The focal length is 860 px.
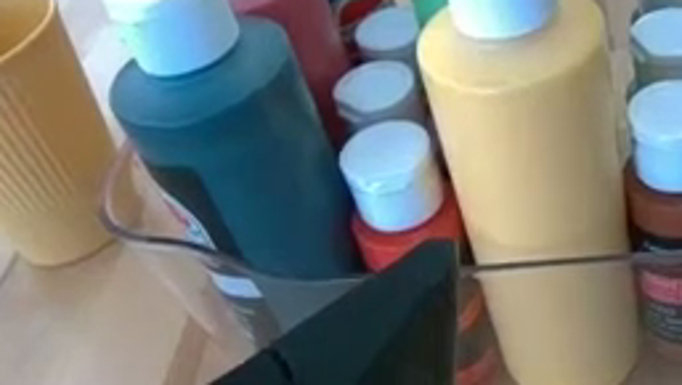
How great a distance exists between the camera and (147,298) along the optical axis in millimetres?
396

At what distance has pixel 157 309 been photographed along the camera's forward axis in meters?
0.389

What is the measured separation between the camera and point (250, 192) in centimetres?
24.4

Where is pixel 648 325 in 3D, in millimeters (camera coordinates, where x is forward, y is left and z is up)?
(252, -93, -41)

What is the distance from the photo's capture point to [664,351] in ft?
0.844

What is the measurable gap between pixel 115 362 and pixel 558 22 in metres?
0.243

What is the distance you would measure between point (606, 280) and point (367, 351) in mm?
172

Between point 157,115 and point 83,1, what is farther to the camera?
point 83,1

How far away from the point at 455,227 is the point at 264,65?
0.233ft

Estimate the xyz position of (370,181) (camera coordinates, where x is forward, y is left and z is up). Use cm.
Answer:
(24.9, -0.9, 0.3)

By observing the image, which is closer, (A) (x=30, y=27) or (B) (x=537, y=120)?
(B) (x=537, y=120)

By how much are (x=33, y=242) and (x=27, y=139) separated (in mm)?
56

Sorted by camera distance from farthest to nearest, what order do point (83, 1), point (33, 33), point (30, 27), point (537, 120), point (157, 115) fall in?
point (83, 1) → point (30, 27) → point (33, 33) → point (157, 115) → point (537, 120)

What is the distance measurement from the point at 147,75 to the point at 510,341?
0.435 feet

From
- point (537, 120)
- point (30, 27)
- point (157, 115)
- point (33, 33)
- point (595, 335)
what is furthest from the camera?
point (30, 27)

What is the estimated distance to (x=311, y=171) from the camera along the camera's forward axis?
0.251 metres

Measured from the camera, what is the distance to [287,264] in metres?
0.262

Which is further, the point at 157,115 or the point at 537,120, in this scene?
the point at 157,115

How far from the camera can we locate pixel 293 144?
24.2 centimetres

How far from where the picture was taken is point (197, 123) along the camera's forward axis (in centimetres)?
22.9

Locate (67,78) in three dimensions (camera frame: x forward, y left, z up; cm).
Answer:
(38.6, 10.9, 4.8)

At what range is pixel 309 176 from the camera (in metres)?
0.250

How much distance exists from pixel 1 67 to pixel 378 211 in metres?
0.181
